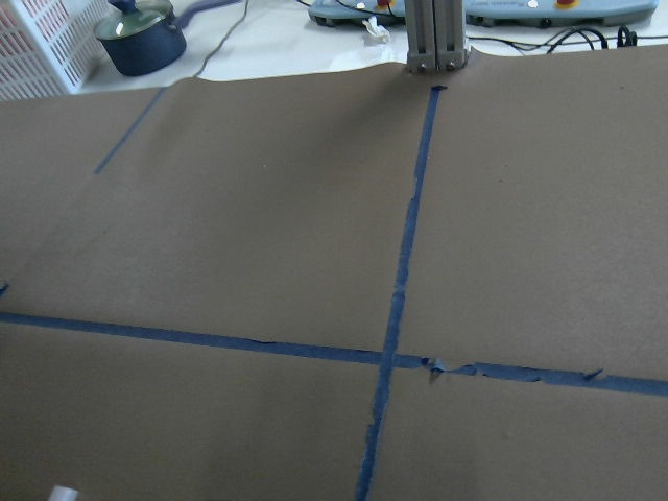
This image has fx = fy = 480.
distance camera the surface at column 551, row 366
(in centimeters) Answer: 31.4 cm or so.
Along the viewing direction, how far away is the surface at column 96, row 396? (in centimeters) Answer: Depth: 37.8 cm.
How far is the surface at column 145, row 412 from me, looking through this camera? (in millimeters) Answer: It's roughly 358 mm from the lens.
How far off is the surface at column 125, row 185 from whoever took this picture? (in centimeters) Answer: Close to 56.3 cm.
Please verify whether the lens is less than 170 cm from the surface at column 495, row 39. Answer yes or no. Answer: Yes.
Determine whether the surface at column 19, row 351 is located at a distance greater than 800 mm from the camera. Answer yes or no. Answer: No.
